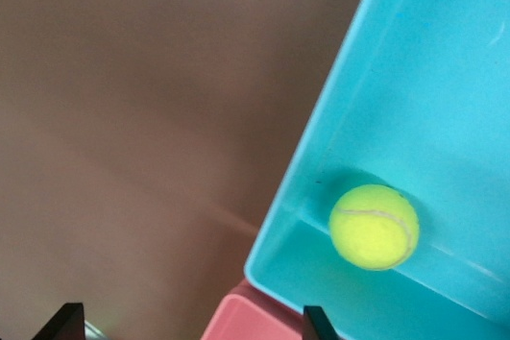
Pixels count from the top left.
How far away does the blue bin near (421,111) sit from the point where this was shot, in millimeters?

295 millimeters

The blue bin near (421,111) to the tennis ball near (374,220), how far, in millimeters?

95 millimeters

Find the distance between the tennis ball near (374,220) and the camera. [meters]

0.301 meters

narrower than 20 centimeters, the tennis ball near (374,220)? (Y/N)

Y

